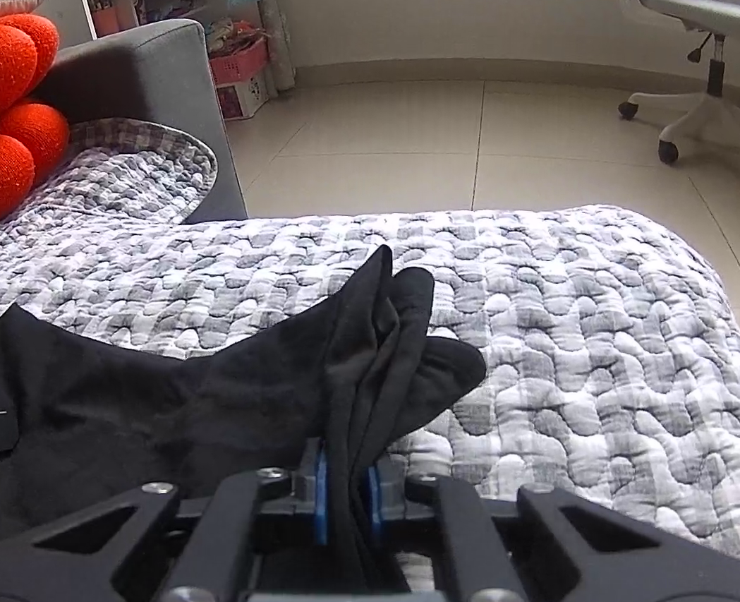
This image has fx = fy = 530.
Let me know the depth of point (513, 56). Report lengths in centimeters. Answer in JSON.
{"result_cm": 185.6}
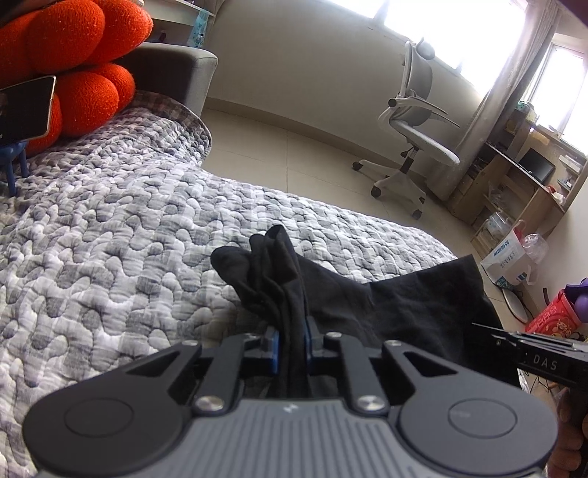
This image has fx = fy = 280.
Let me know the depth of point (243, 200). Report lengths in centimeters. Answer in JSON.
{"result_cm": 30.7}
